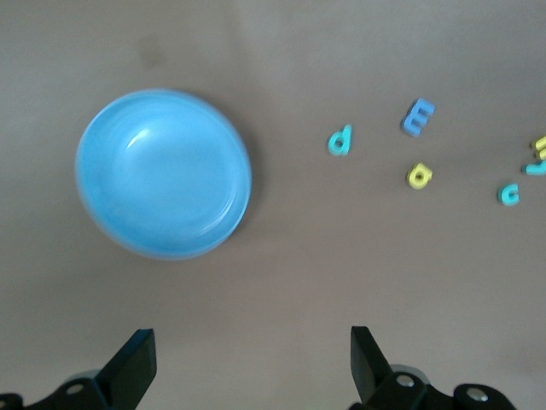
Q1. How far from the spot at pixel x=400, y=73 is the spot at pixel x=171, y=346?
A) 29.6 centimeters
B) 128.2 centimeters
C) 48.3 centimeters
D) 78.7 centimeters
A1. C) 48.3 centimeters

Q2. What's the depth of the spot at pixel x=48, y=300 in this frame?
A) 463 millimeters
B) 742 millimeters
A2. A) 463 millimeters

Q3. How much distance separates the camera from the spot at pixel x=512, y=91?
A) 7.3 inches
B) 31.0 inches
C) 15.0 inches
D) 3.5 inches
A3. C) 15.0 inches

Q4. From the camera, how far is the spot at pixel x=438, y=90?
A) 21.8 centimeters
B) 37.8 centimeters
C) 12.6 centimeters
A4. B) 37.8 centimeters

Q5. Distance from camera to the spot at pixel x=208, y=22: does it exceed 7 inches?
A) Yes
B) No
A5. A) Yes

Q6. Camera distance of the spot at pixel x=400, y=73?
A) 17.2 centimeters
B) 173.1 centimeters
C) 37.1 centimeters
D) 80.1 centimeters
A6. C) 37.1 centimeters

